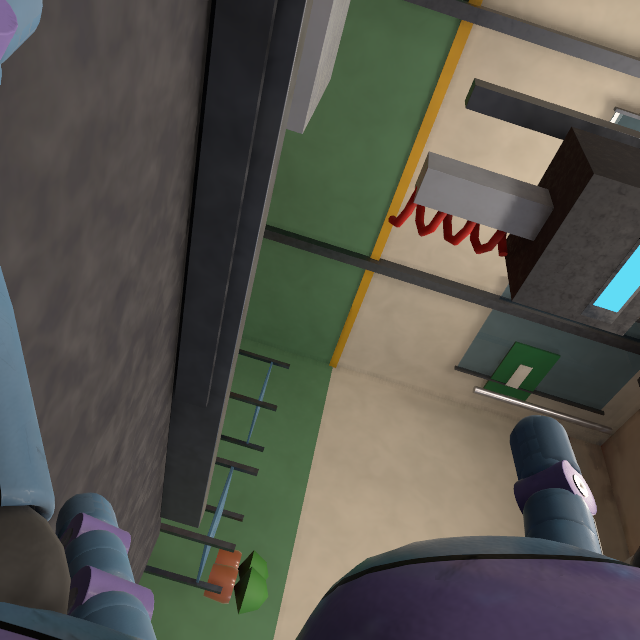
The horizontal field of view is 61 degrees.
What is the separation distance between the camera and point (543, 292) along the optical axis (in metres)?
2.767

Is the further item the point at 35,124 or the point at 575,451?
the point at 575,451

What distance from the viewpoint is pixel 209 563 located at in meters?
4.480

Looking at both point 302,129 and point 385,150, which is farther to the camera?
point 385,150

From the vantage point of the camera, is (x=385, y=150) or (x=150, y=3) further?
(x=385, y=150)

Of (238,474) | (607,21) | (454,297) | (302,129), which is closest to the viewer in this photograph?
(302,129)

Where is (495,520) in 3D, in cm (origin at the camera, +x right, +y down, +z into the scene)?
(176.6, 201.8, 546.6)

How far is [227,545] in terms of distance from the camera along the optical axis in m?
2.660

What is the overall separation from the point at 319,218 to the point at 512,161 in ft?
5.843

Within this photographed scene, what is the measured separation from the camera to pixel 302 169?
4.910 m

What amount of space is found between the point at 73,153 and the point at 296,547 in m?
4.860

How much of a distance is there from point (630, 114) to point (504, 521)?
3873 mm

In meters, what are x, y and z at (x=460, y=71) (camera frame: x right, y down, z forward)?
(1.085, -1.918, 4.193)

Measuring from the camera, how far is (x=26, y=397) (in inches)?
2.56

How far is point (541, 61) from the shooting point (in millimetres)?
4054

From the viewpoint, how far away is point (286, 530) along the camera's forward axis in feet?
15.897

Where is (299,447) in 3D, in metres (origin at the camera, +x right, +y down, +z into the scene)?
(-0.208, 1.293, 5.509)

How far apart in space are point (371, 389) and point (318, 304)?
4.076ft

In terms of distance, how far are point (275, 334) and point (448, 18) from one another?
362.6cm

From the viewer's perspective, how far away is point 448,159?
2766mm

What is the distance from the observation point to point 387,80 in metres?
4.298

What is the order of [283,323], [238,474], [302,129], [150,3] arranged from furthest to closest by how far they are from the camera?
[283,323] > [238,474] > [302,129] > [150,3]

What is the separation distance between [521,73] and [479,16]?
22.41 inches
